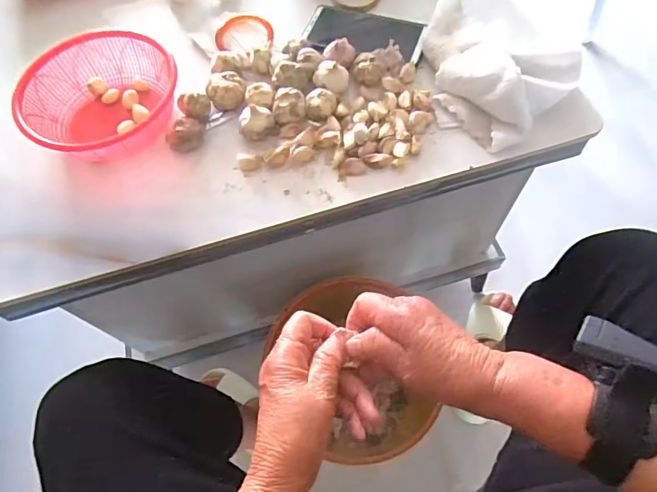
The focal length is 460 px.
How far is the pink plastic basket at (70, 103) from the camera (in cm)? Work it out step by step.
Opposite edges: (12, 96), (173, 96)
Physical span ≈ 18.7 cm
Apparent span = 173 - 12 = 161 px
Distance from the camera = focal length * physical span / apparent span = 460 * 18.7 / 161 = 53.4 cm
